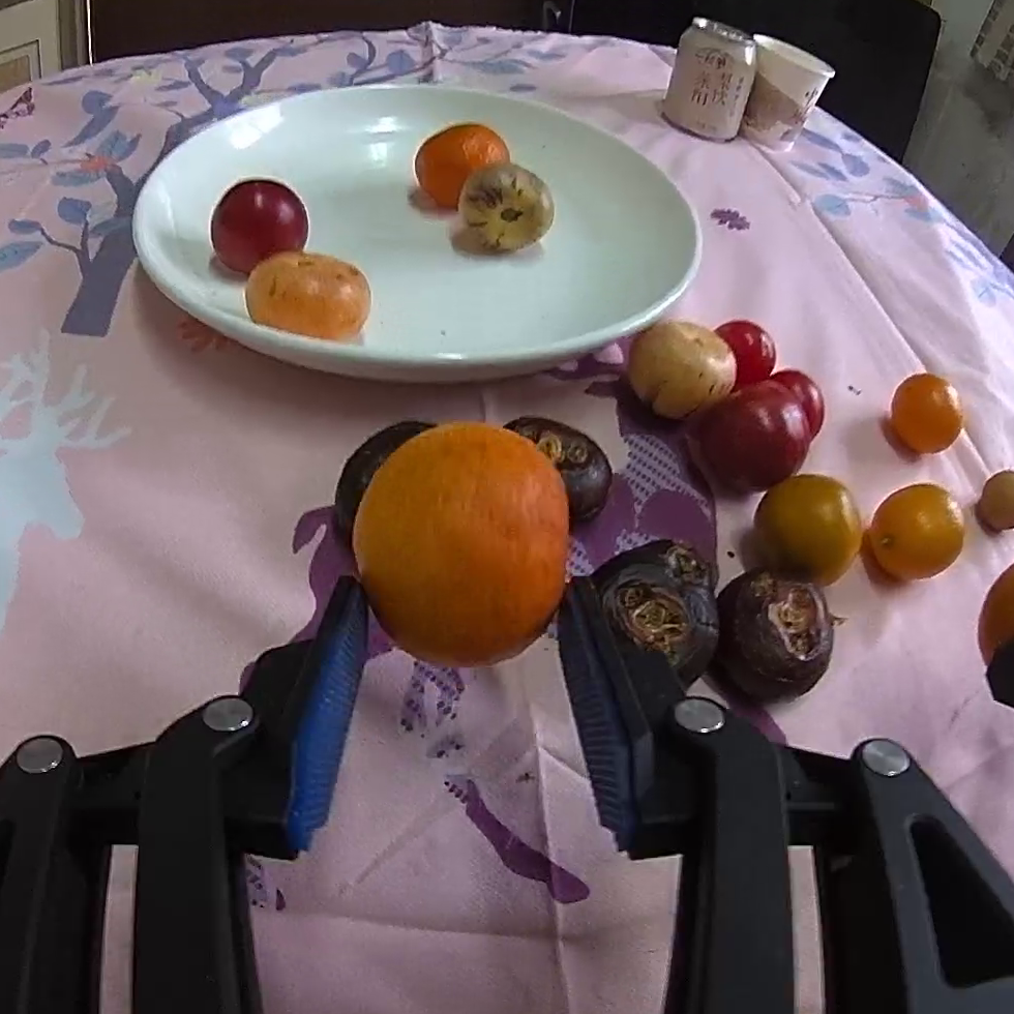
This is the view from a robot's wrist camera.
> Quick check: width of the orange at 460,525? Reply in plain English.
Roughly 3.7 cm.
